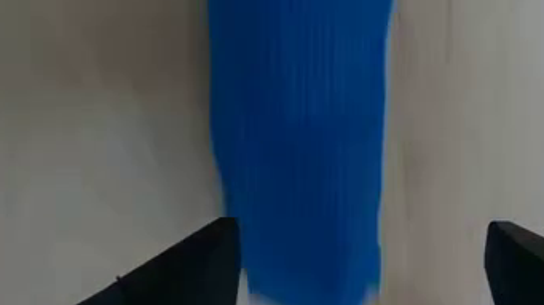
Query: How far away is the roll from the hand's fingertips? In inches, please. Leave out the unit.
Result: 1.6
